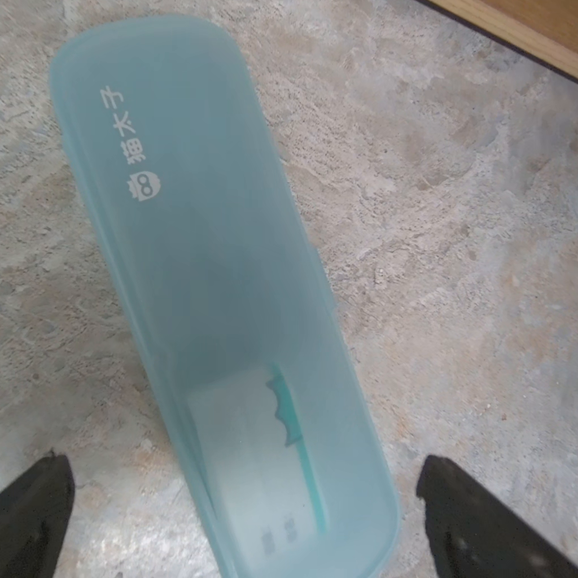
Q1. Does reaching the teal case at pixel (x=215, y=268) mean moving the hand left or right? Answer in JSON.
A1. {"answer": "left"}

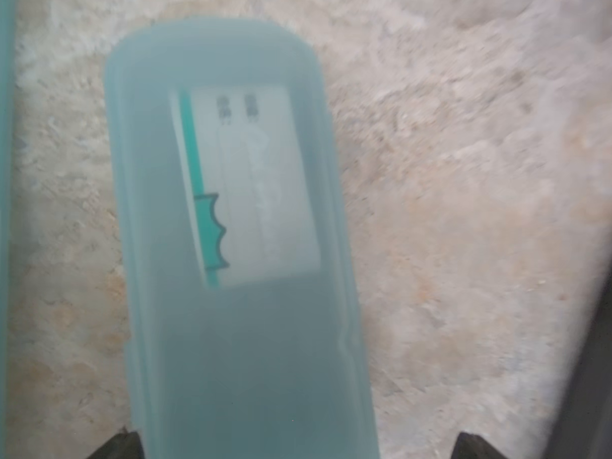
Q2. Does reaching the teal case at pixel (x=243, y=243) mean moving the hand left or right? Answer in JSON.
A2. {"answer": "left"}

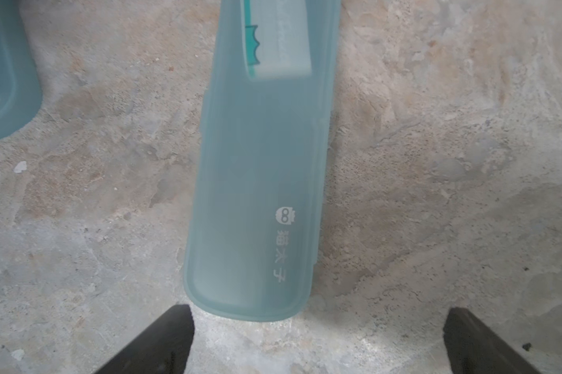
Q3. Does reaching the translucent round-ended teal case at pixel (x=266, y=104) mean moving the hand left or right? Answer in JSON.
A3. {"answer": "left"}

